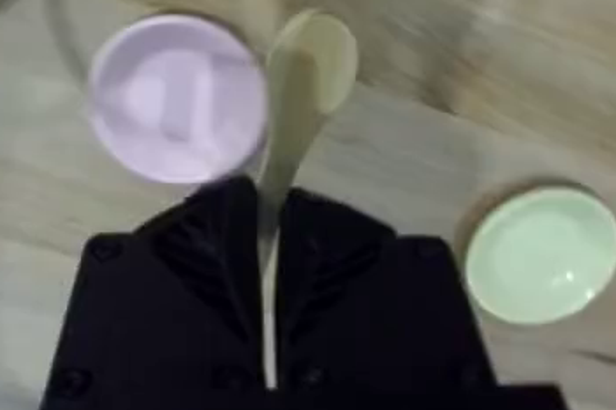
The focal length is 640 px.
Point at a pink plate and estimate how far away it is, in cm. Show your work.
Position in the image: (176, 80)
Opposite edges: (178, 14), (178, 183)
Size in pixels = 183 - 14 = 169 px
Physical size ≈ 7.8 cm
Distance from the camera = focal length · physical size / size in pixels = 640 · 7.8 / 169 = 29.5 cm
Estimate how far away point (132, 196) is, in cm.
31.4
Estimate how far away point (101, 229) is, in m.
0.32
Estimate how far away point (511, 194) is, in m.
0.32
